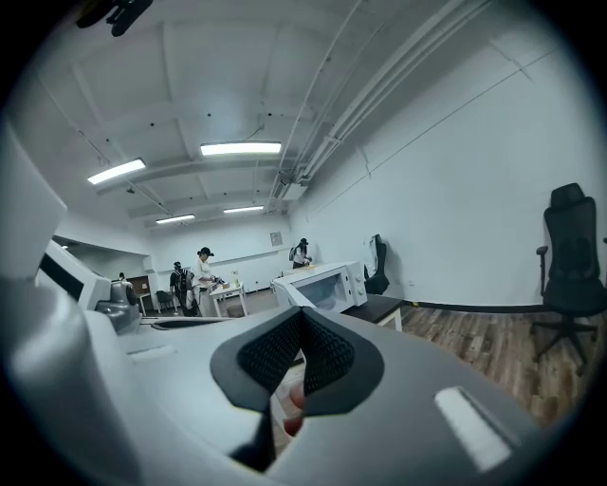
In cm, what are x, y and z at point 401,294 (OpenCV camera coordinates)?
(156.3, 90.0, 194.8)

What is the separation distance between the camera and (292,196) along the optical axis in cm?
442.9

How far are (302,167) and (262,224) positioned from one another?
11.163 ft

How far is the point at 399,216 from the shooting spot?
1868 mm

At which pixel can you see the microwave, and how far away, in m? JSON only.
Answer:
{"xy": [327, 283], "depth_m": 0.907}

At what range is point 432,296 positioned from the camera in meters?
1.494

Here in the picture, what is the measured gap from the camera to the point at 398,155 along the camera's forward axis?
1.661 m

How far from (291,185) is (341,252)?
2164 mm

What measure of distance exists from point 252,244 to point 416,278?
17.676ft

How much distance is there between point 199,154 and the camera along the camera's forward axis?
2.537 meters

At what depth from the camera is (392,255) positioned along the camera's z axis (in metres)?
2.080

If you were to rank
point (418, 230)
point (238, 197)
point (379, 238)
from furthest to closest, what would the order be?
point (238, 197) > point (379, 238) > point (418, 230)

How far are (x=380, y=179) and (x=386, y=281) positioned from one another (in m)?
1.578

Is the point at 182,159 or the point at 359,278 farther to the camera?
the point at 182,159

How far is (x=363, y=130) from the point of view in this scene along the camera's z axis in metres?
2.095

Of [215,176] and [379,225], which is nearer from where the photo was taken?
[379,225]

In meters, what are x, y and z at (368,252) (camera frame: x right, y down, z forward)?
(1.056, 0.222, 2.220)

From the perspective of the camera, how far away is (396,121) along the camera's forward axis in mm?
1512
